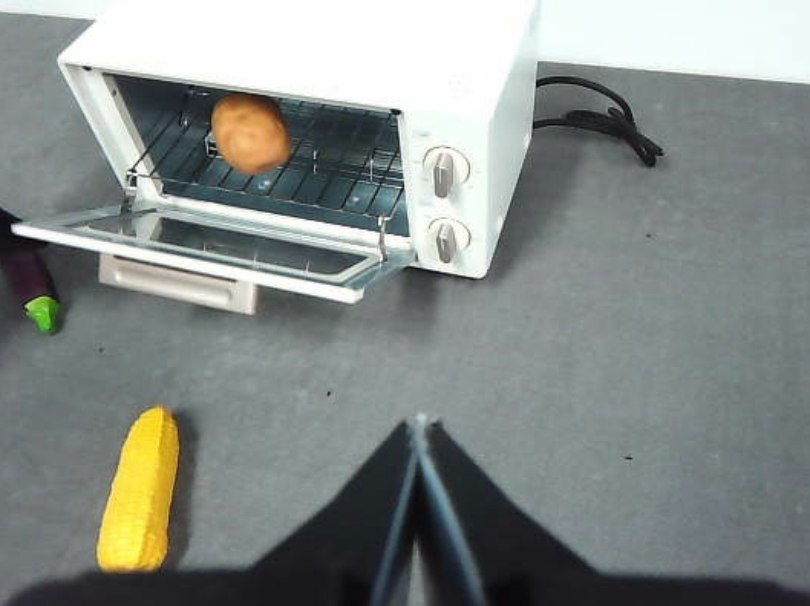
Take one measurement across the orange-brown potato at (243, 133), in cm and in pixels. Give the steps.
True span ≈ 5.8 cm
Edges: (216, 144), (282, 119)
Span in the image = sqrt((282 - 216)^2 + (144 - 119)^2) = 71 px
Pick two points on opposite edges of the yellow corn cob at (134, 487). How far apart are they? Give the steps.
True span ≈ 4.2 cm
Edges: (112, 485), (172, 492)
Span in the image = sqrt((172 - 112)^2 + (492 - 485)^2) = 60 px
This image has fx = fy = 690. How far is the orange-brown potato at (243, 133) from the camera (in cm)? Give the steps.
Depth = focal length * true span / span in the image = 690 * 5.8 / 71 = 56.4 cm
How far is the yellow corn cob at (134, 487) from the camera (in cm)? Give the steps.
Depth = focal length * true span / span in the image = 690 * 4.2 / 60 = 48.3 cm
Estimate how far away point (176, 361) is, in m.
0.61
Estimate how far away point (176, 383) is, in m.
0.60
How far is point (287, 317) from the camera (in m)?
0.64
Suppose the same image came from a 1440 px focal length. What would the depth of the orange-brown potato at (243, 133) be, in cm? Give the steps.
Depth = focal length * true span / span in the image = 1440 * 5.8 / 71 = 117.6 cm
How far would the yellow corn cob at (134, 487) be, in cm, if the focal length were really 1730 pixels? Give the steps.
Depth = focal length * true span / span in the image = 1730 * 4.2 / 60 = 121.1 cm
